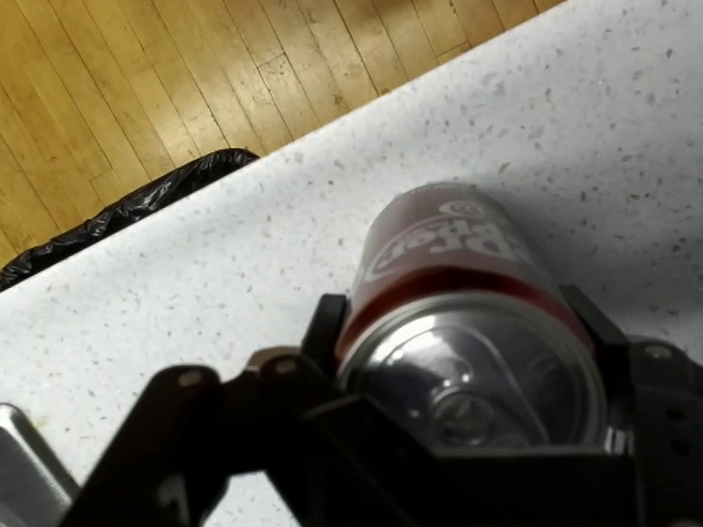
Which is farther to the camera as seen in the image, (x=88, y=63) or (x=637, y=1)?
(x=88, y=63)

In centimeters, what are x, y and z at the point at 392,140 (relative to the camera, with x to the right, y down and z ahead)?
(1.4, -4.3, 20.3)

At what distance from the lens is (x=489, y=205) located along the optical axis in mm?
184

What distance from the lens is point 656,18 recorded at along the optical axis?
0.600 ft

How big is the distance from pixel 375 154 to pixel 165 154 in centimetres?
99.2

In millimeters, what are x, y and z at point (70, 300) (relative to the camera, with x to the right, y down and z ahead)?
(-115, 15, 237)

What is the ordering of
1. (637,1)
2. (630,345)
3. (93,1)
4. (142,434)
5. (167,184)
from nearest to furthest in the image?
(142,434)
(630,345)
(637,1)
(167,184)
(93,1)

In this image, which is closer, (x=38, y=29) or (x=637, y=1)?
(x=637, y=1)

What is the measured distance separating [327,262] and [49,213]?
113.7cm

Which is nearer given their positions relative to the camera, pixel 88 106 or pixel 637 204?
pixel 637 204

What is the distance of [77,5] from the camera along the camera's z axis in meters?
1.06

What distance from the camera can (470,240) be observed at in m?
0.14

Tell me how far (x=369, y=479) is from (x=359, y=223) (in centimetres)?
13.7

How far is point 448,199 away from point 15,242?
1.26 metres

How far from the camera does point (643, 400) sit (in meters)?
0.10

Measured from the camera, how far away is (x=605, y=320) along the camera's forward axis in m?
0.14

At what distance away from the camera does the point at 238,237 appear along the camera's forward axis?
0.721 feet

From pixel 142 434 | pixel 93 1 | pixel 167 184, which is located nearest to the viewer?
pixel 142 434

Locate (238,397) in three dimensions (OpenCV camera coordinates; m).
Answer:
(-0.023, 0.027, 0.119)

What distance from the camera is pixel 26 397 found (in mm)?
254

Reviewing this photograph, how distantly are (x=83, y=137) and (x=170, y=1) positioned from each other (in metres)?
0.31

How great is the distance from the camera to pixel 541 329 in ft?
0.39

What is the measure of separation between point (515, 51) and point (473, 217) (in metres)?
0.07
